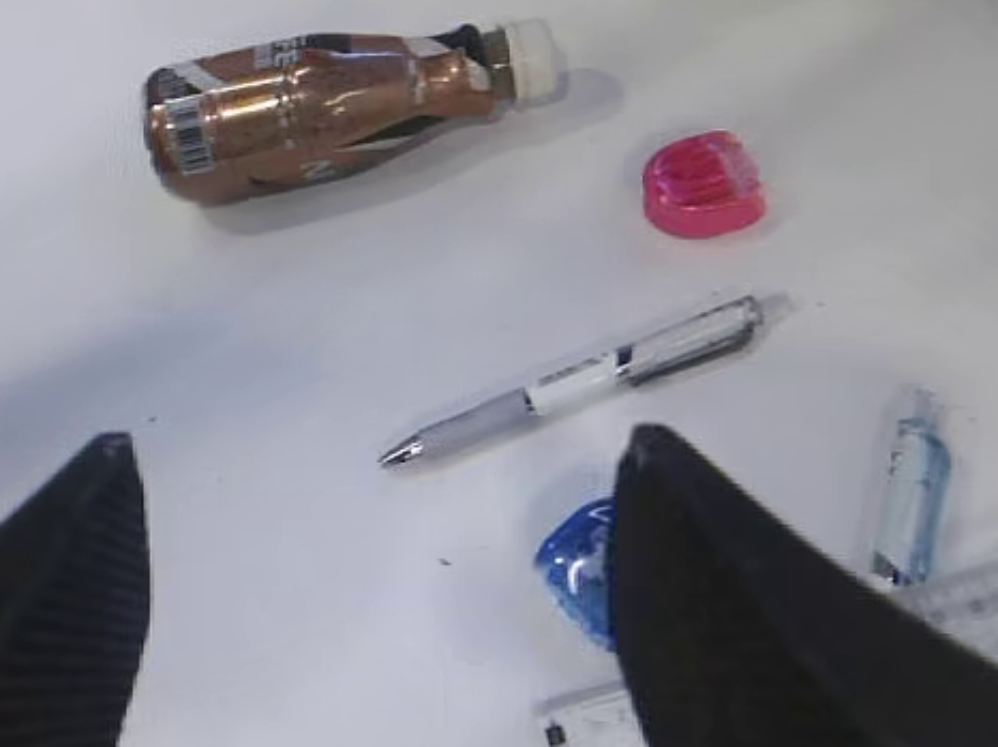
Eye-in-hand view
The gap from the gripper tips to the pink sharpener is around 28.8 cm.
Measured at the fingertips, my distance to the silver pen at (716, 332) is 26.1 cm.
